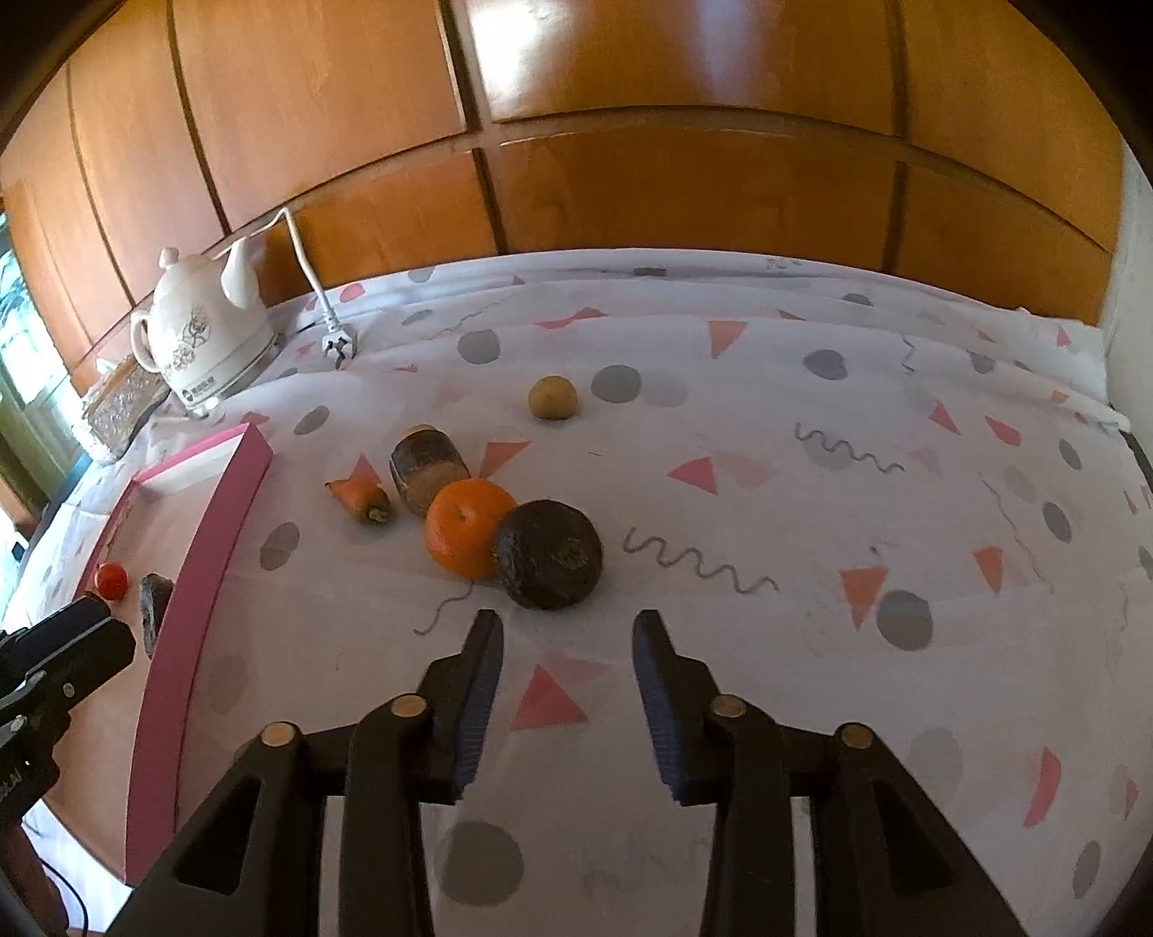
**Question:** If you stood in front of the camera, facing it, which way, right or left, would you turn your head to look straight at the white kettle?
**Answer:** right

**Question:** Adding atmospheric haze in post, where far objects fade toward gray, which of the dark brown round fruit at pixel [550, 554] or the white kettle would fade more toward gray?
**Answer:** the white kettle

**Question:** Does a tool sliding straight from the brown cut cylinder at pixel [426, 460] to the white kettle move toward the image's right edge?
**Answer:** no

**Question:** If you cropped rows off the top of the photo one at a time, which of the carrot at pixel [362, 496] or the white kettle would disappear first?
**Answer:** the white kettle

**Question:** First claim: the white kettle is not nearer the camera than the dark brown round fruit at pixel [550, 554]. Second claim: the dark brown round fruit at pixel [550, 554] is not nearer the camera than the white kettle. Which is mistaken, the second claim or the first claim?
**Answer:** the second claim

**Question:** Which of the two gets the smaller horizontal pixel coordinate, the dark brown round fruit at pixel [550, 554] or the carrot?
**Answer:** the carrot

